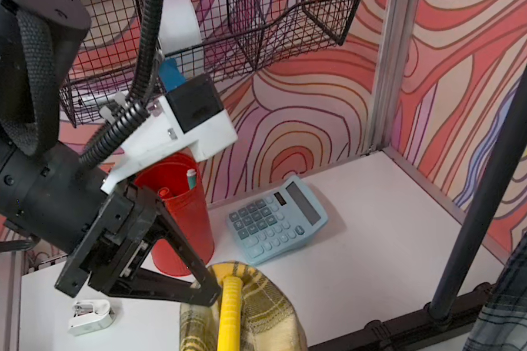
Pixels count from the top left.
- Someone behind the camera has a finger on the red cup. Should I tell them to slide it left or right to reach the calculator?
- Right.
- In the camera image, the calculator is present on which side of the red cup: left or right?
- Right.
